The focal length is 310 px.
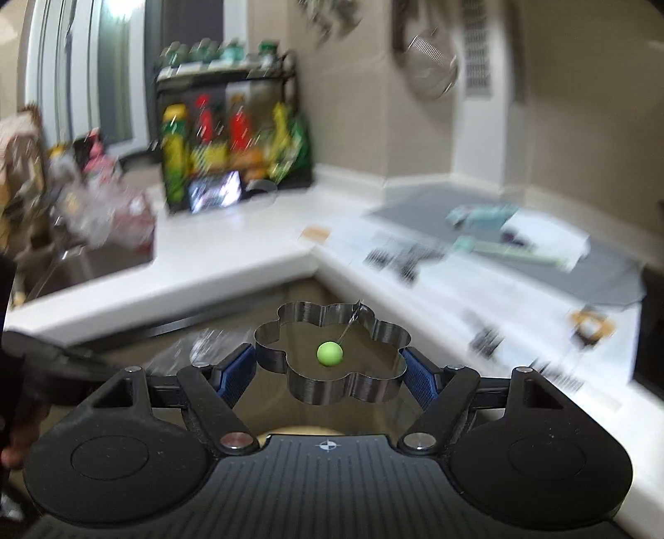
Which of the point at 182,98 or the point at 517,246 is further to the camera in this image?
the point at 182,98

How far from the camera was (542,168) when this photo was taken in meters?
0.618

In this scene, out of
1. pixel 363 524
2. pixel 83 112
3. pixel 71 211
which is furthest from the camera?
pixel 83 112

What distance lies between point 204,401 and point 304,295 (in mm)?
406

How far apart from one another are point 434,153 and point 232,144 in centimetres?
51.1

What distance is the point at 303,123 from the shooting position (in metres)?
0.805

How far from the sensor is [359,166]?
2.268 ft

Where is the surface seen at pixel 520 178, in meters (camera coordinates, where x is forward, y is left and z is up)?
(0.639, -0.467, 0.244)

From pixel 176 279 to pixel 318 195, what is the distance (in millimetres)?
474

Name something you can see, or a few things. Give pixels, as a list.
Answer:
- flower-shaped metal ring mould [332, 357]

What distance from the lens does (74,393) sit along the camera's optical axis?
14.2 cm

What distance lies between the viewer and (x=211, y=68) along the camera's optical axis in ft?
2.079

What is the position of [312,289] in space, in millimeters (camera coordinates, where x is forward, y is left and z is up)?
(479, 26, -18)

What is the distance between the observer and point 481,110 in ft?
1.912

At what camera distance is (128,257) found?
1.556 ft

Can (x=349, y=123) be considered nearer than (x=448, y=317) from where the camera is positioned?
No

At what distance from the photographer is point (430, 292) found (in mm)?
316

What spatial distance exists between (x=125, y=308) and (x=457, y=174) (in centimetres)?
74.8
